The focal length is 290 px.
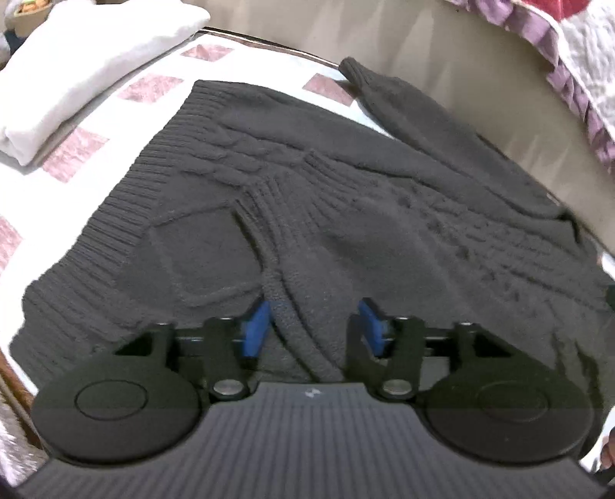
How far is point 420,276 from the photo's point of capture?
19.0 cm

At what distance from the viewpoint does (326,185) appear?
0.236 metres

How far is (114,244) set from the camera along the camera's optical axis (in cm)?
16.1

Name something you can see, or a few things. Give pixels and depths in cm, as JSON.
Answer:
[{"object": "bed", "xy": [162, 83], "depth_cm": 27.6}, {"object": "folded white garment", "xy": [92, 73], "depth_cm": 20.9}]

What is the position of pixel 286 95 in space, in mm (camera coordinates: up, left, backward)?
(153, 28, -288)

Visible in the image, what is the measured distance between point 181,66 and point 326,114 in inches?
8.40

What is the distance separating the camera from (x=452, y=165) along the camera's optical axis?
29.3cm

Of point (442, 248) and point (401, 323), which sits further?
point (442, 248)

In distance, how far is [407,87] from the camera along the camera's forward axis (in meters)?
0.339

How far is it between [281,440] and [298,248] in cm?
15.1

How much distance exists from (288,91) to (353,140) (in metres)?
0.115

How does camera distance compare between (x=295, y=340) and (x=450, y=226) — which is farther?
(x=450, y=226)

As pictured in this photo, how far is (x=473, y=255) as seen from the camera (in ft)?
0.719

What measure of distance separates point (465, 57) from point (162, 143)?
1.374 ft

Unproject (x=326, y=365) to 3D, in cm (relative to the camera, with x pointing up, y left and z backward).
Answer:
(-7.1, -0.8, -14.3)

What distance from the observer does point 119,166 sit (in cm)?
19.8

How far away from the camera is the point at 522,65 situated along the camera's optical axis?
0.926 feet

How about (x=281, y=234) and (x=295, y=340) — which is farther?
(x=281, y=234)
